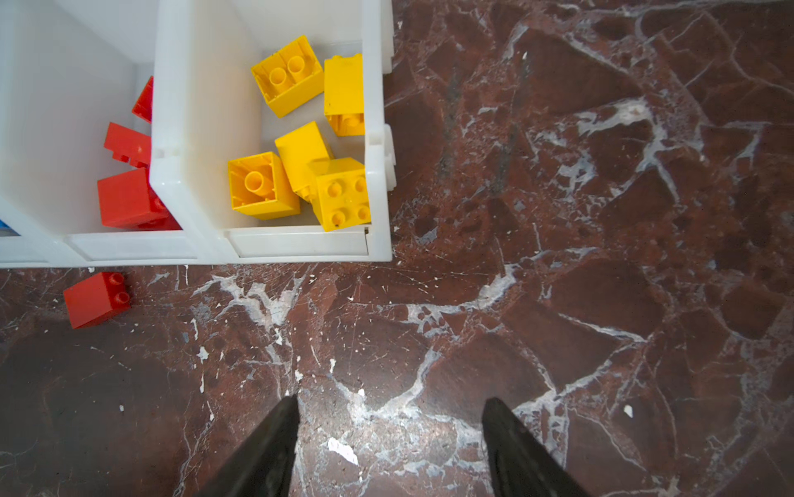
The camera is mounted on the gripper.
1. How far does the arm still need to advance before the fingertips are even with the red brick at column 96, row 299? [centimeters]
12.5 centimeters along the approach axis.
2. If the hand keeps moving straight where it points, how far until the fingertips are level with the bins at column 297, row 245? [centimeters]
About 10.5 centimeters.
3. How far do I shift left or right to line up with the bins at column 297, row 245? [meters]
Should be 0.057 meters left.
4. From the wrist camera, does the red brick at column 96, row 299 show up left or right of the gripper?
Left, judging by the image.
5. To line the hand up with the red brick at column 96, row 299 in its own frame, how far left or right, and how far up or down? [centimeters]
It's 23.2 centimeters left and 4.8 centimeters down in the gripper's frame.
